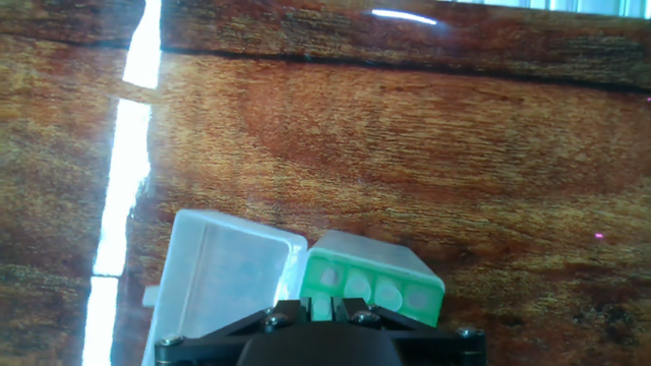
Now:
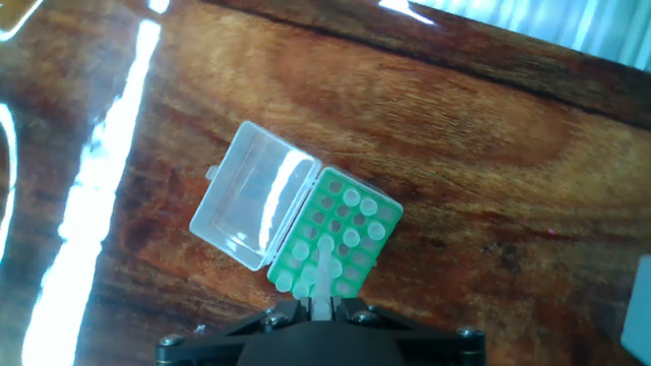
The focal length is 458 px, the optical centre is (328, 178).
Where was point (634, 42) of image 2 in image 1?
out of view
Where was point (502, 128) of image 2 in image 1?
[570, 143]
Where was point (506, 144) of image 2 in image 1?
[579, 165]
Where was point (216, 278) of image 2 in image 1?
out of view
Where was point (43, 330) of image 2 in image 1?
out of view
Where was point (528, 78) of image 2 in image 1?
[591, 69]
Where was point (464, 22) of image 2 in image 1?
[484, 11]
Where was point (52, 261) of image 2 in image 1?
out of view
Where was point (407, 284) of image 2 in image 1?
out of view
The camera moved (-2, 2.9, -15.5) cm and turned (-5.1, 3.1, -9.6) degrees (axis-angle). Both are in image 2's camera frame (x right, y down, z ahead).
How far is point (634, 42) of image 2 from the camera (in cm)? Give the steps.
Same point in image 1: out of view, so can't triangulate
Estimated depth: about 55.7 cm
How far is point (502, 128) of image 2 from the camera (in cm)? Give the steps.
Same point in image 1: (570, 143)
Lens distortion: small
With the camera's turn undone = (570, 143) rotated by (5.1, -3.1, 9.6) degrees = (546, 142)
Parallax in x = 546 - 502 = 44 px
Pixels from centre = 546 - 328 = 218 px
Depth = (focal length * move right - pixels from centre * move ahead) / parallax = (458 * (-2) - 218 * (-15.5)) / 44 = (-916 - (-3379)) / 44 = 2463 / 44 = 56.0 cm
